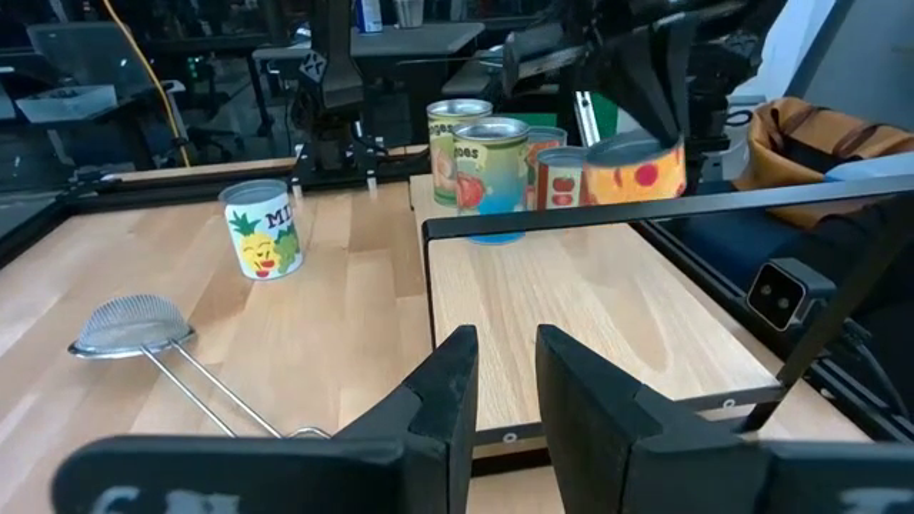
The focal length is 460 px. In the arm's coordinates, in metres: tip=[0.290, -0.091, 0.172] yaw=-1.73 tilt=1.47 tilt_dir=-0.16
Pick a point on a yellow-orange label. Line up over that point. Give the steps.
Yellow-orange label: pixel (636, 170)
Where the gripper would land: below the image
Offset right in the image ≈ 0.099 m
Offset up in the image ≈ 0.192 m
Image right, in the arm's axes = (cos(yaw), sin(yaw)) = (cos(-1.73), sin(-1.73)) = (-0.159, -0.987)
Image up, in the arm's axes = (-sin(yaw), cos(yaw)) = (0.987, -0.159)
Move = offset right · image right + offset up · image up = 0.099 · (-0.159, -0.987) + 0.192 · (0.987, -0.159) = (0.174, -0.128) m
Target = tip + move = (0.290, -0.091) + (0.174, -0.128) = (0.464, -0.219) m
Length of the move = √(0.174² + (-0.128)²) = 0.216 m
Lined up before moving (within 0.02 m)? 0.216 ≥ 0.02, so no
